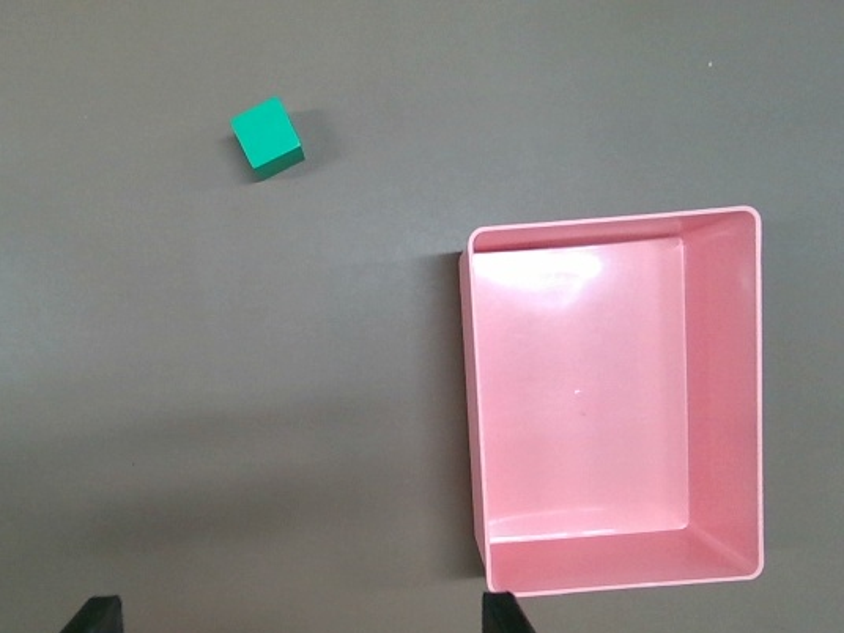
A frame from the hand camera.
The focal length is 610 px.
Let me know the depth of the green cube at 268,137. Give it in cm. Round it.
55
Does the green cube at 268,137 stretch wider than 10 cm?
no
